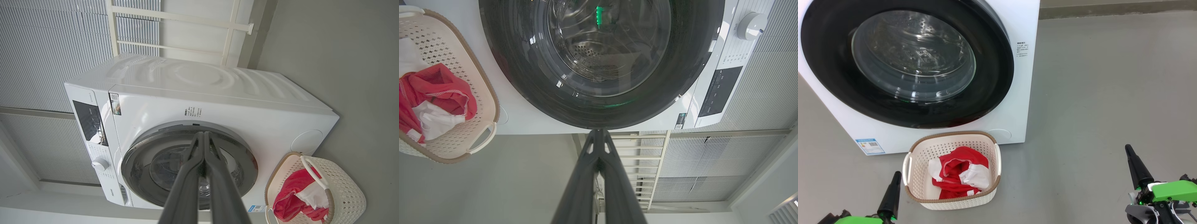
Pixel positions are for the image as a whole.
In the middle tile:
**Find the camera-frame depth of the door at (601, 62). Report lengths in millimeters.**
Its depth is about 422 millimeters.

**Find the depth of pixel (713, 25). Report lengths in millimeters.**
Its depth is about 290 millimeters.

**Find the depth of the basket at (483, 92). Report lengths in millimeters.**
Its depth is about 439 millimeters.

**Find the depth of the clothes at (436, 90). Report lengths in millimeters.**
Its depth is about 252 millimeters.

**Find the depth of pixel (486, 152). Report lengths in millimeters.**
Its depth is about 584 millimeters.

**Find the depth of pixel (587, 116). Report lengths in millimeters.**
Its depth is about 451 millimeters.

